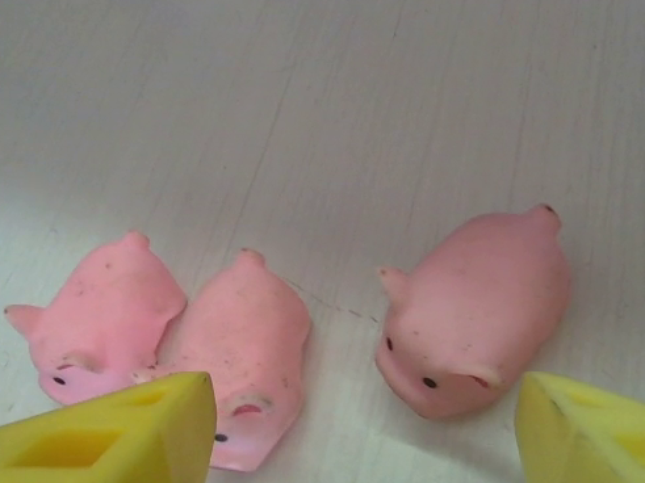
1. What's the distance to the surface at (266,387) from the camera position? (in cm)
11.5 centimetres
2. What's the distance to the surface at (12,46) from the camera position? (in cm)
26.3 centimetres
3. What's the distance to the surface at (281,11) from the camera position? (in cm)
19.6 centimetres
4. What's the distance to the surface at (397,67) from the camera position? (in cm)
16.3 centimetres
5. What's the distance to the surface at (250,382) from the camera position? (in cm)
11.4 centimetres
